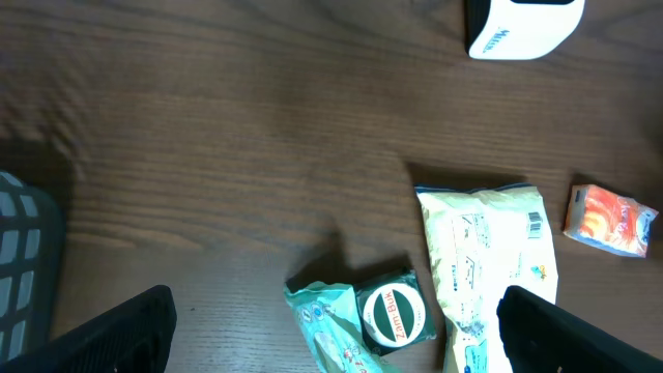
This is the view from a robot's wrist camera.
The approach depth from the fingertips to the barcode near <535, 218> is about 18.2 centimetres.
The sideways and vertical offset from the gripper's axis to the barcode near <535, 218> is 17.7 centimetres right and 8.2 centimetres down.
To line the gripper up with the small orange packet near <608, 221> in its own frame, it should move 25.9 centimetres right and 9.5 centimetres down.
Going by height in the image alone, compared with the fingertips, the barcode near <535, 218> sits higher.
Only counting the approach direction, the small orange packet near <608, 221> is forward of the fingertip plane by 19.8 centimetres.
